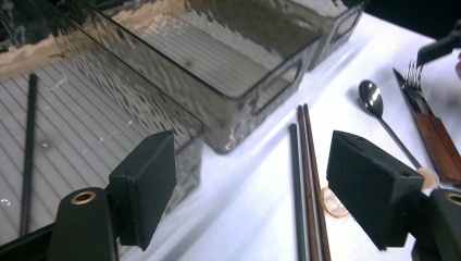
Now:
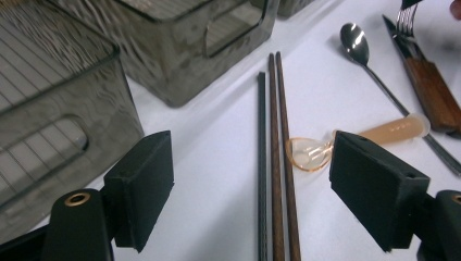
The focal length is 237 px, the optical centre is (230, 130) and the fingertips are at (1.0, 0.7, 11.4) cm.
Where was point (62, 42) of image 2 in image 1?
[138, 100]
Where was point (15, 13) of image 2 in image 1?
[90, 66]
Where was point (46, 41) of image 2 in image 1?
[116, 92]
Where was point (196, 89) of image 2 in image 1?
[241, 139]
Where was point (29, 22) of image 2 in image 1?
[107, 78]
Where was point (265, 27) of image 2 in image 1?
[296, 84]
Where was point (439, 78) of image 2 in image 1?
[445, 134]
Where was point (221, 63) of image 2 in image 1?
[261, 116]
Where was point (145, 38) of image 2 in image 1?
[211, 105]
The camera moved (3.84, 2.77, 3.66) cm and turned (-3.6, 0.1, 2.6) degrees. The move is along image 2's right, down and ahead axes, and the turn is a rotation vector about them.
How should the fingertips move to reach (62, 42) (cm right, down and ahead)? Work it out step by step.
Match in image 1: (138, 100)
Lens distortion: small
Without the rotation = (138, 100) rotated by (3.6, -0.1, -2.6) degrees = (135, 89)
Shift in x = 135 - 62 = 73 px
Pixels from centre = 135 - 230 = -95 px
Depth = (focal length * move right - pixels from centre * move ahead) / shift = (237 * 3.84 - (-95) * 3.66) / 73 = (910.08 - (-347.7)) / 73 = 1257.78 / 73 = 17.2 cm
Right of the camera ~ -12.3 cm
Down from the camera ~ -6.5 cm
From the fingertips = (right, down, depth) - fingertips = (-12.3, -6.5, 17.2) - (1.0, 0.7, 11.4) = (-13.3, -7.2, 5.8) cm
Between the fingers? no
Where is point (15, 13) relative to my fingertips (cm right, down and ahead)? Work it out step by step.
Match in image 1: (90, 66)
Lens distortion: small
Without the rotation = (90, 66) rotated by (3.6, -0.1, -2.6) degrees = (84, 56)
Shift in x = 84 - 15 = 69 px
Pixels from centre = 84 - 230 = -146 px
Depth = (focal length * move right - pixels from centre * move ahead) / shift = (237 * 3.84 - (-146) * 3.66) / 69 = (910.08 - (-534.36)) / 69 = 1444.44 / 69 = 20.9 cm
Right of the camera ~ -19.1 cm
Down from the camera ~ -10.4 cm
From the fingertips = (right, down, depth) - fingertips = (-19.1, -10.4, 20.9) - (1.0, 0.7, 11.4) = (-20.1, -11.1, 9.5) cm
Between the fingers? no
